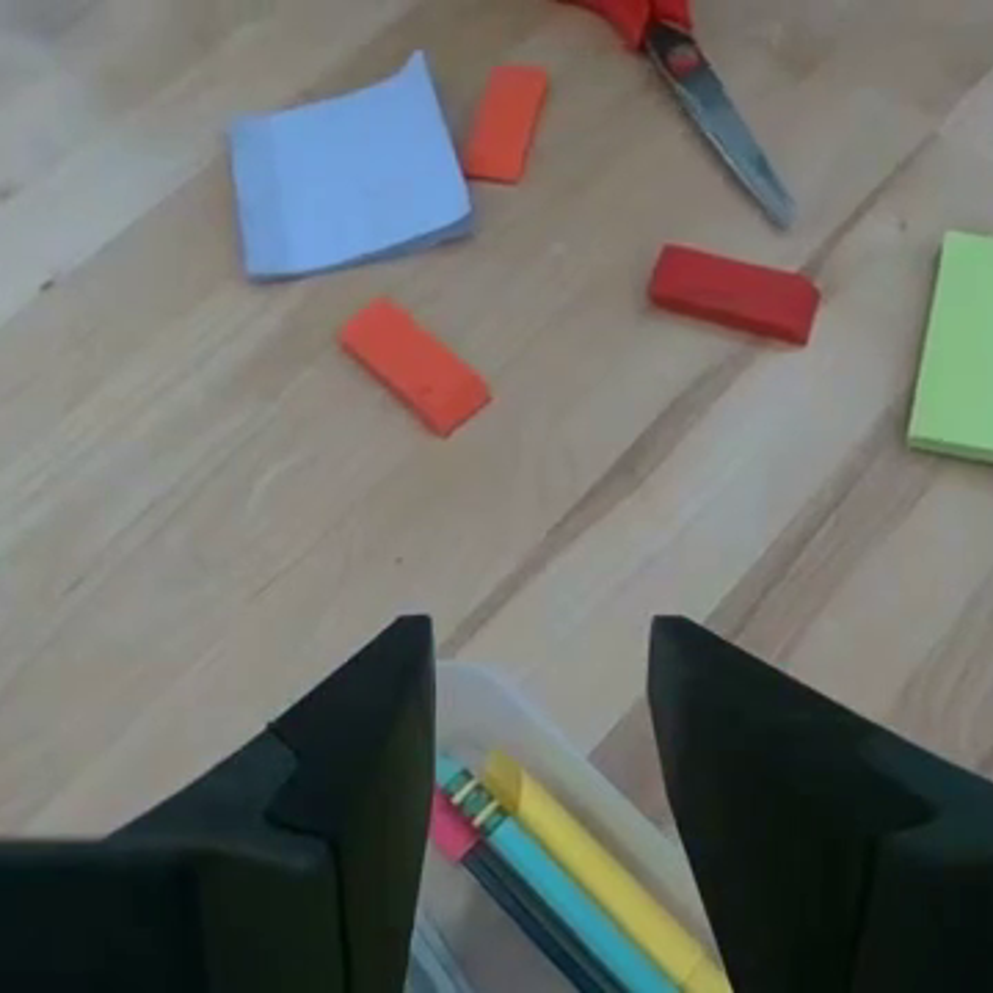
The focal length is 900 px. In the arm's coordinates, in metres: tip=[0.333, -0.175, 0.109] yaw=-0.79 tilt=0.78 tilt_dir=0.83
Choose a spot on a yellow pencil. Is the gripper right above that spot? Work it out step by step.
Yellow pencil: pixel (564, 839)
Going straight down, the gripper lands at: (535, 781)
Gap right in the image ≈ 0.006 m
Gap up in the image ≈ -0.013 m
Image right, in the arm's axes = (cos(yaw), sin(yaw)) = (cos(-0.79), sin(-0.79)) = (0.704, -0.710)
Image up, in the arm's axes = (-sin(yaw), cos(yaw)) = (0.710, 0.704)
Move = gap right * image right + gap up * image up = 0.006 * (0.704, -0.710) + (-0.013) * (0.710, 0.704) = (-0.005, -0.013) m
Target = tip + move = (0.333, -0.175) + (-0.005, -0.013) = (0.328, -0.188) m
Length of the move = sqrt((-0.005)^2 + (-0.013)^2) = 0.014 m
Lined up (within 0.02 m)? 0.014 < 0.02, so yes
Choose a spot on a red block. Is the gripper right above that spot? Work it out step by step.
Red block: pixel (754, 299)
Going straight down, the gripper lands at: (535, 781)
Gap right in the image ≈ 0.071 m
Gap up in the image ≈ 0.138 m
Image right, in the arm's axes = (cos(yaw), sin(yaw)) = (cos(-0.79), sin(-0.79)) = (0.704, -0.710)
Image up, in the arm's axes = (-sin(yaw), cos(yaw)) = (0.710, 0.704)
Move = gap right * image right + gap up * image up = 0.071 * (0.704, -0.710) + 0.138 * (0.710, 0.704) = (0.148, 0.047) m
Target = tip + move = (0.333, -0.175) + (0.148, 0.047) = (0.481, -0.128) m
Length of the move = sqrt(0.148^2 + 0.047^2) = 0.155 m
Lined up (within 0.02 m)? 0.155 >= 0.02, so no
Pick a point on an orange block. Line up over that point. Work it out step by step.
Orange block: pixel (437, 384)
Going straight down, the gripper lands at: (535, 781)
Gap right in the image ≈ -0.025 m
Gap up in the image ≈ 0.114 m
Image right, in the arm's axes = (cos(yaw), sin(yaw)) = (cos(-0.79), sin(-0.79)) = (0.704, -0.710)
Image up, in the arm's axes = (-sin(yaw), cos(yaw)) = (0.710, 0.704)
Move = gap right * image right + gap up * image up = -0.025 * (0.704, -0.710) + 0.114 * (0.710, 0.704) = (0.063, 0.098) m
Target = tip + move = (0.333, -0.175) + (0.063, 0.098) = (0.396, -0.077) m
Length of the move = sqrt(0.063^2 + 0.098^2) = 0.117 m
Already lined up (within 0.02 m)? 0.117 >= 0.02, so no
